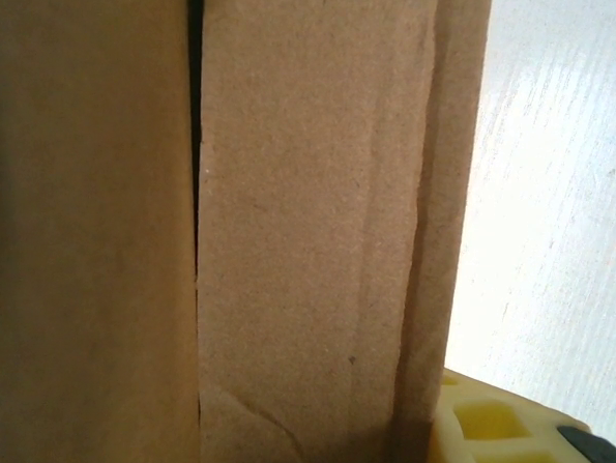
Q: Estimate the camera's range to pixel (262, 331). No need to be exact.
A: The camera is 0.07 m from pixel (262, 331).
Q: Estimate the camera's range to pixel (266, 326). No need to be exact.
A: The camera is 0.06 m from pixel (266, 326).
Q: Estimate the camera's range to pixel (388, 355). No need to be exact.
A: The camera is 0.06 m from pixel (388, 355).
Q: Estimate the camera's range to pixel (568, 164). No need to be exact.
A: The camera is 0.17 m from pixel (568, 164).
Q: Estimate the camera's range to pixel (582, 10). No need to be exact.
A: The camera is 0.16 m from pixel (582, 10).
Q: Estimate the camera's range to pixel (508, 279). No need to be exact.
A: The camera is 0.17 m from pixel (508, 279).
